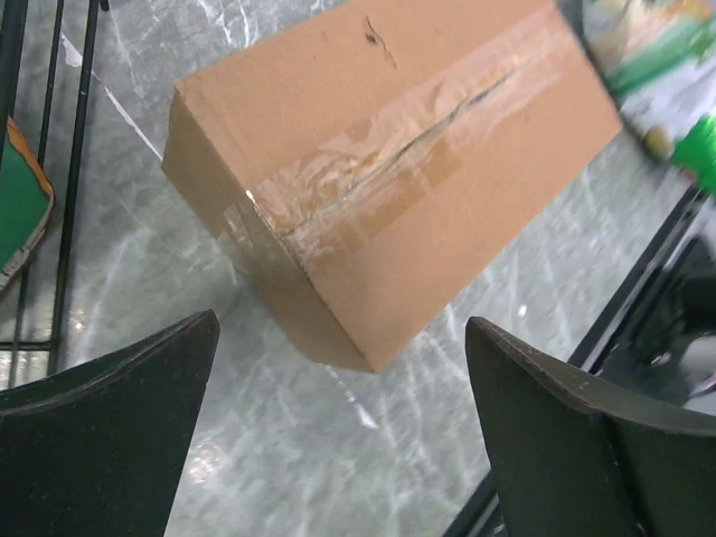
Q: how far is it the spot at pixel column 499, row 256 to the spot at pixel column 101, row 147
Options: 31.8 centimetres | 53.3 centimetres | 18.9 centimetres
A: 31.8 centimetres
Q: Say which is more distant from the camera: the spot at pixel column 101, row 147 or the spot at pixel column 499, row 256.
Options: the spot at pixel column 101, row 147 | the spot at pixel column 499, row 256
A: the spot at pixel column 499, row 256
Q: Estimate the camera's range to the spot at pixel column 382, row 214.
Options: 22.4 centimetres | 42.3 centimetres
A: 22.4 centimetres
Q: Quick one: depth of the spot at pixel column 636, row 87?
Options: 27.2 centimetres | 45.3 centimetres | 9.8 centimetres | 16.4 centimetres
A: 45.3 centimetres
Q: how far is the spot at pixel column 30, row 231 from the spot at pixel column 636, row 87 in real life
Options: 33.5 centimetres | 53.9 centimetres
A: 53.9 centimetres
